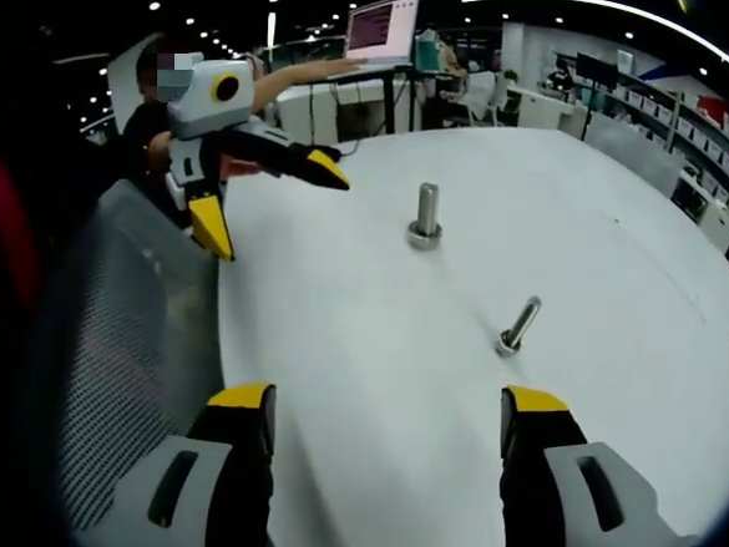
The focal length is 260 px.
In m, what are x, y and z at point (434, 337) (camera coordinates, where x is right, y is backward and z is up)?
(0.055, -0.200, -0.050)

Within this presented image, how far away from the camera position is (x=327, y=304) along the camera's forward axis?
232mm

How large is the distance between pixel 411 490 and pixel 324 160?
26.7cm

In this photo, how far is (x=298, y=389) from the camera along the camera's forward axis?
17.8 centimetres

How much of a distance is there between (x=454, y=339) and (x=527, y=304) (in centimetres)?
6.9

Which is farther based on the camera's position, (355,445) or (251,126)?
(251,126)

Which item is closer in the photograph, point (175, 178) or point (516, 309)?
point (175, 178)

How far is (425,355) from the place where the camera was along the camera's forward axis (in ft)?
0.62

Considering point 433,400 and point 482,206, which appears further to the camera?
point 482,206

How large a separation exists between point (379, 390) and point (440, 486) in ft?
0.27

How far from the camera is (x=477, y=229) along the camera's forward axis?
0.29 m

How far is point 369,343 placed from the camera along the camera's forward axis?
20.2 cm

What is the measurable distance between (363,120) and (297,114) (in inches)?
23.04

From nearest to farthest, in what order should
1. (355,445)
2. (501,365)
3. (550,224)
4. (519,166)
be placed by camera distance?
(355,445)
(501,365)
(550,224)
(519,166)

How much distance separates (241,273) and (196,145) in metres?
0.15

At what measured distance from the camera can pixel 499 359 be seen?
17.9 cm

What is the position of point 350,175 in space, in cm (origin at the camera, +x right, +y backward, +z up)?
(-2.4, -41.6, 16.2)

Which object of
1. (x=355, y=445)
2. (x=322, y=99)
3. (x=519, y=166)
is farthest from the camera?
(x=322, y=99)

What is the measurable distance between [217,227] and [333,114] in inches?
80.73

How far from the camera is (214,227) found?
0.14m

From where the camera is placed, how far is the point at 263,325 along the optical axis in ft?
0.72

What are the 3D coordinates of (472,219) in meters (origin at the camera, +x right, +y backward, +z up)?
(0.135, -0.307, 0.067)

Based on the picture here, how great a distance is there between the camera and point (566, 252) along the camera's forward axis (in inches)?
10.08
